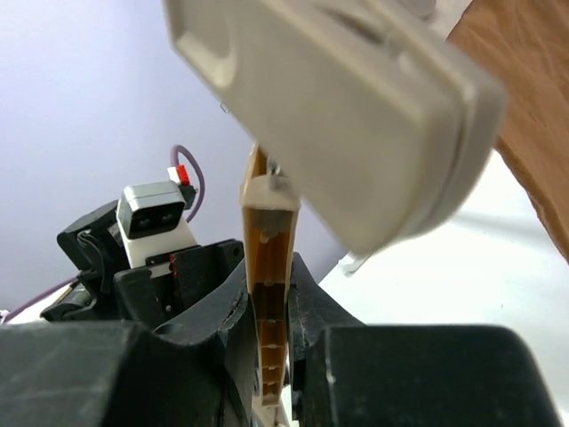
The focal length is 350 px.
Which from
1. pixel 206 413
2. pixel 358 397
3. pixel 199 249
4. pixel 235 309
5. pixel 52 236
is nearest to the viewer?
pixel 358 397

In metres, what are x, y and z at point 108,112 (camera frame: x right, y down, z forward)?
(-0.338, -0.197, 0.664)

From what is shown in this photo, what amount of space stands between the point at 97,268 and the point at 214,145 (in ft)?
1.418

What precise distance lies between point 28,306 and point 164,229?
0.288 m

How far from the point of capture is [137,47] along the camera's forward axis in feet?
2.149

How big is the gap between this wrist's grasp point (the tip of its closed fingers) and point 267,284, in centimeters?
4.3

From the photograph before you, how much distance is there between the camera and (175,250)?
0.291 m

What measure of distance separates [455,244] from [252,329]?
0.512 meters

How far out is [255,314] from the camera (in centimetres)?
11.0

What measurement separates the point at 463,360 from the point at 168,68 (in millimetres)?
747

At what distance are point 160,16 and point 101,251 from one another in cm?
53.1

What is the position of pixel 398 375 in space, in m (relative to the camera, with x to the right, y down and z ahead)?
(0.010, 0.014, 0.031)

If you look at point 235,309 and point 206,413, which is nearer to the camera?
point 206,413

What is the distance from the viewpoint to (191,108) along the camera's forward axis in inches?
27.41

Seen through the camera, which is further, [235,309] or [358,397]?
[235,309]

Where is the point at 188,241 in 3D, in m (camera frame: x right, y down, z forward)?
(-0.084, 0.022, 0.302)

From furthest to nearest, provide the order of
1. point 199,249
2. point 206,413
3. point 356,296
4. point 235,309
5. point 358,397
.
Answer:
point 356,296
point 199,249
point 235,309
point 206,413
point 358,397

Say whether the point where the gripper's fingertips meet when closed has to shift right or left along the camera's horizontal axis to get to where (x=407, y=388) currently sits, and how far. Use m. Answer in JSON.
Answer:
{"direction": "right", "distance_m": 0.016}

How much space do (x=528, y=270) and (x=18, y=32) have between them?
871mm

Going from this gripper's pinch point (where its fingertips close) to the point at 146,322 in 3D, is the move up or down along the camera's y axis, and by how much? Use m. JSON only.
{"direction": "down", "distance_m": 0.056}

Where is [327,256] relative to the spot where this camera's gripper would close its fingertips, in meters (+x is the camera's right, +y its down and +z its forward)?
(0.100, 0.074, 0.663)

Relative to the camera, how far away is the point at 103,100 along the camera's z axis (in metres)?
0.658

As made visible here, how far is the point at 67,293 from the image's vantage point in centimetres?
37.6

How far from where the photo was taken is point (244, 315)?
0.293ft

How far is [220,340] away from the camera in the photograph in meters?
0.065

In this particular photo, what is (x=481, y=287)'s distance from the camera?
1.452 ft
